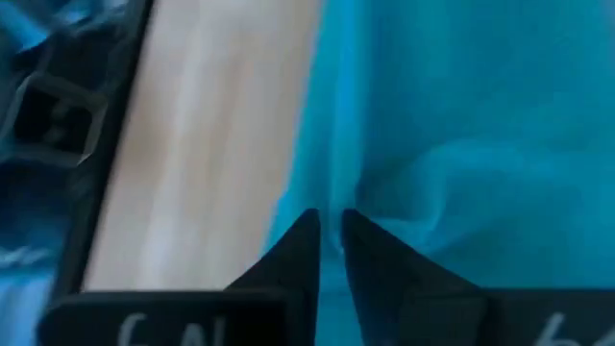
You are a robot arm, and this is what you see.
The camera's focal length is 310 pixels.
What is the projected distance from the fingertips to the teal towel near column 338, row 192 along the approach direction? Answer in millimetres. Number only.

32

